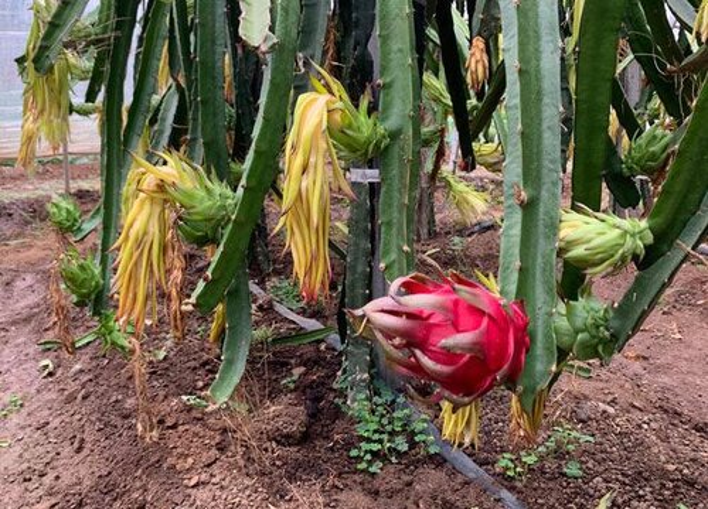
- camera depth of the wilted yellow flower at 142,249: 113 cm
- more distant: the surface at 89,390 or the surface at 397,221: the surface at 89,390
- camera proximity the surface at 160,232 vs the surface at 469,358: the surface at 469,358
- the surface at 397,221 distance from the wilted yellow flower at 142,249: 26 cm
